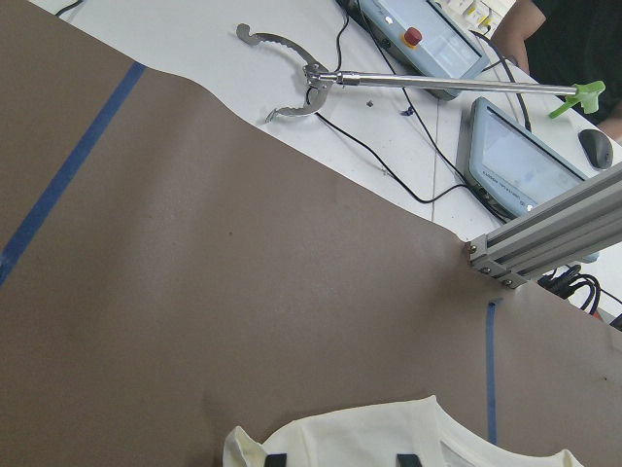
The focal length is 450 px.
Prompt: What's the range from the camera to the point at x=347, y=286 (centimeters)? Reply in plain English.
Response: The depth of the point at x=347, y=286 is 38.5cm.

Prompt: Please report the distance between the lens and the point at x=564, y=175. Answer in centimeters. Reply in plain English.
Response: From the viewpoint of this photo, the point at x=564, y=175 is 85.0cm away.

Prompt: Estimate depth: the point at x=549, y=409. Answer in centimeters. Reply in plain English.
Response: From the viewpoint of this photo, the point at x=549, y=409 is 44.4cm away.

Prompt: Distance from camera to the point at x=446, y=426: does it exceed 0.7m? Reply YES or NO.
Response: NO.

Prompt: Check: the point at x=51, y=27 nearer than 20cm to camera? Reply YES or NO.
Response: NO.

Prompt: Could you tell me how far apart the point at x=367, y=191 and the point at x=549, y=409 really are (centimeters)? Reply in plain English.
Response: The point at x=549, y=409 lies at a distance from the point at x=367, y=191 of about 28.0cm.

